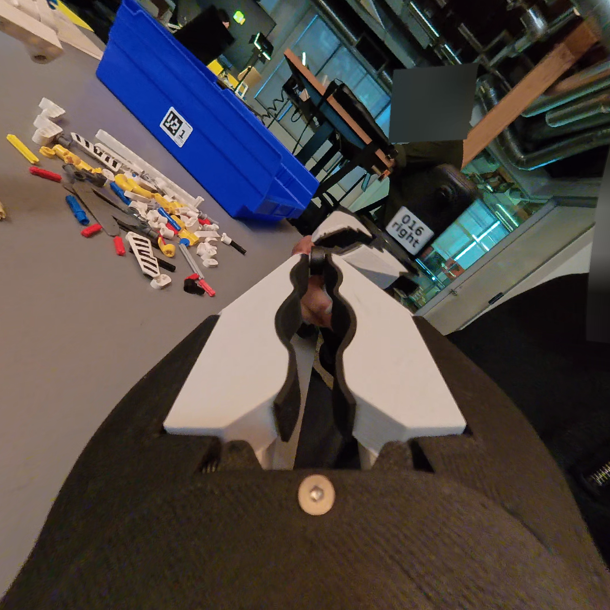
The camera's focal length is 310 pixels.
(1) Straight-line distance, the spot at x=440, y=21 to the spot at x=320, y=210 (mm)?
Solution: roughly 3572 millimeters
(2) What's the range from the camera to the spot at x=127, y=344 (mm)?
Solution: roughly 162 millimeters
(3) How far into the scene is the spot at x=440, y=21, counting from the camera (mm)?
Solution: roughly 3395 millimeters
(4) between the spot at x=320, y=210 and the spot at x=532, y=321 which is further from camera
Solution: the spot at x=320, y=210
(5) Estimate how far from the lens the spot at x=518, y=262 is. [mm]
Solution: roughly 3086 millimeters
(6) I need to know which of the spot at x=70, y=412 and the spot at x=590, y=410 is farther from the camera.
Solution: the spot at x=590, y=410
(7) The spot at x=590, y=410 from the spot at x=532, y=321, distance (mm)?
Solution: roughly 97 millimeters
